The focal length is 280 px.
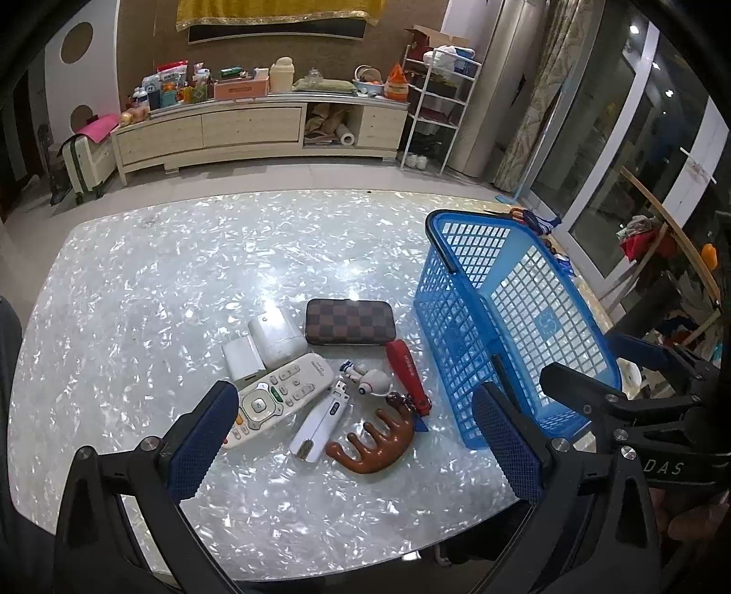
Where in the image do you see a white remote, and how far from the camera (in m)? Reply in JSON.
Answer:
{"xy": [279, 398], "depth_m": 0.256}

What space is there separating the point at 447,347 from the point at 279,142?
1.557 m

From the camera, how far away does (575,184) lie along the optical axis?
57.24 inches

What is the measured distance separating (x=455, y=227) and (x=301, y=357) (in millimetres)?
233

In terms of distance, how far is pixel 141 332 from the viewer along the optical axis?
285 mm

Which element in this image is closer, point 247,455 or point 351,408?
point 247,455

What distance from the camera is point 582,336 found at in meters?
0.260

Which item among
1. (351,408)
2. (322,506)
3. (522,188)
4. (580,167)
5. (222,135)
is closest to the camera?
(322,506)

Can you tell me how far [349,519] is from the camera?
0.215 m

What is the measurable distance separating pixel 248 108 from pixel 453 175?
144.1 cm

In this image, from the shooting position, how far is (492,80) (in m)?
1.216

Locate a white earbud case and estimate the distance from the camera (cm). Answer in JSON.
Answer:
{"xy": [274, 336], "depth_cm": 29.2}

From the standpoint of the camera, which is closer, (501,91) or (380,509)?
(380,509)

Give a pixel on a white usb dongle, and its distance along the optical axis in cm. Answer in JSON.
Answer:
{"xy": [320, 423], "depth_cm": 25.9}

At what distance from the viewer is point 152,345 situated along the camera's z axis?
0.280 metres

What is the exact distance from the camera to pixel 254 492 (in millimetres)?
215

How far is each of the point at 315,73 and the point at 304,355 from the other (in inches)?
62.58

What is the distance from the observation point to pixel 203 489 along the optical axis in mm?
202

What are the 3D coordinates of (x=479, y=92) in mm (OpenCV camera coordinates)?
(785, -1373, 1314)

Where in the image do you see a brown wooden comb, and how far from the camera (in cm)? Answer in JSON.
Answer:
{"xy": [380, 441], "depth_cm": 25.7}

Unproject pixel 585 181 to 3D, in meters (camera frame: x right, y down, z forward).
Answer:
(1.586, -0.854, 1.344)

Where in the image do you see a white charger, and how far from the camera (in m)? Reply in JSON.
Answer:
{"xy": [242, 359], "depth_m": 0.273}

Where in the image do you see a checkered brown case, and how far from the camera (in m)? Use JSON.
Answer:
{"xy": [350, 321], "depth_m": 0.335}
